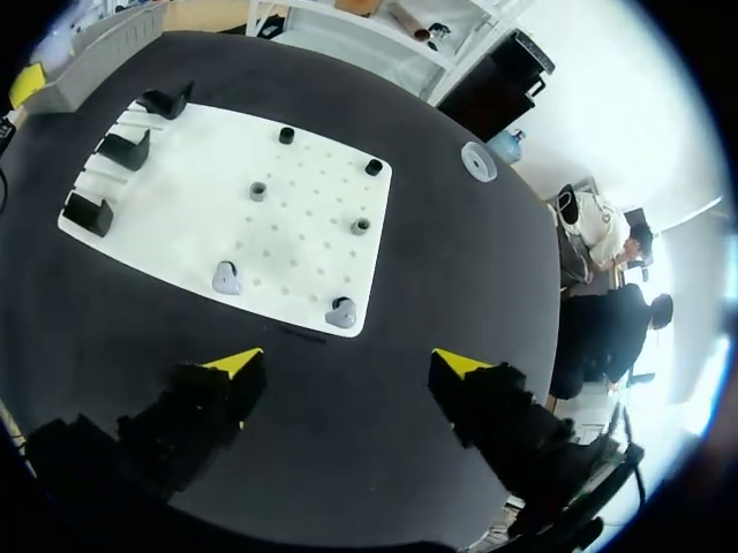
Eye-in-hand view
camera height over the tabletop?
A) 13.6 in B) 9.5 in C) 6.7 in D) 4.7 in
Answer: C
